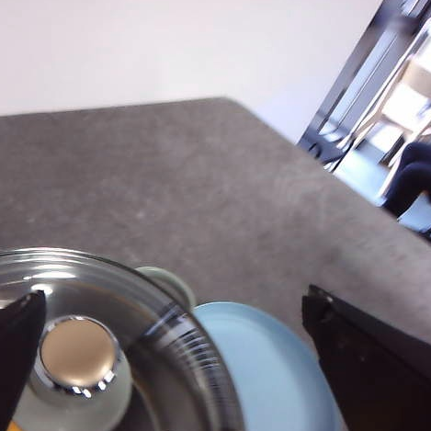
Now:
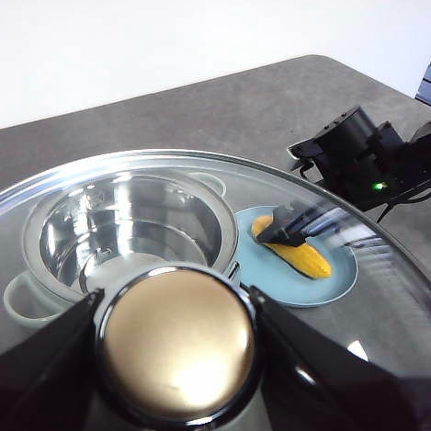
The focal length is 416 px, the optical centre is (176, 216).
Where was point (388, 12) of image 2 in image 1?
[295, 68]
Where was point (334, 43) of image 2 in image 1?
[246, 90]
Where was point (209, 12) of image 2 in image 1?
[135, 28]
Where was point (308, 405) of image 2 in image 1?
on the gripper
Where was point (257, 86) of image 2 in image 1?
[175, 126]
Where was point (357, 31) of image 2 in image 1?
[267, 82]
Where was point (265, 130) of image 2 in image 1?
[190, 187]
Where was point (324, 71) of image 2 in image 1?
[240, 120]
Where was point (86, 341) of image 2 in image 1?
on the gripper
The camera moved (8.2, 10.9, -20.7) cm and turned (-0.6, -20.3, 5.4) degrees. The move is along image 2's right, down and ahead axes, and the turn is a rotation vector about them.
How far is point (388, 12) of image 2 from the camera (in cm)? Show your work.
Same point in image 1: (295, 68)
Lens distortion: small
Corrected for the turn = (295, 68) rotated by (0.6, 20.3, -5.4) degrees = (463, 15)
Shift in x = 463 - 388 = 75 px
Pixels from centre = 463 - 176 = 287 px
Depth = (focal length · move right - pixels from centre · move ahead) / shift = (416 · 8.2 - 287 · (-20.7)) / 75 = (3411.2 - (-5940.9)) / 75 = 9352.1 / 75 = 124.7 cm
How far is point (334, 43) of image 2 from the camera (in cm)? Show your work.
Same point in image 1: (246, 90)
Lens distortion: small
Corrected for the turn = (246, 90) rotated by (0.6, 20.3, -5.4) degrees = (400, 54)
Shift in x = 400 - 334 = 66 px
Pixels from centre = 400 - 176 = 224 px
Depth = (focal length · move right - pixels from centre · move ahead) / shift = (416 · 8.2 - 224 · (-20.7)) / 66 = (3411.2 - (-4636.8)) / 66 = 8048 / 66 = 121.9 cm
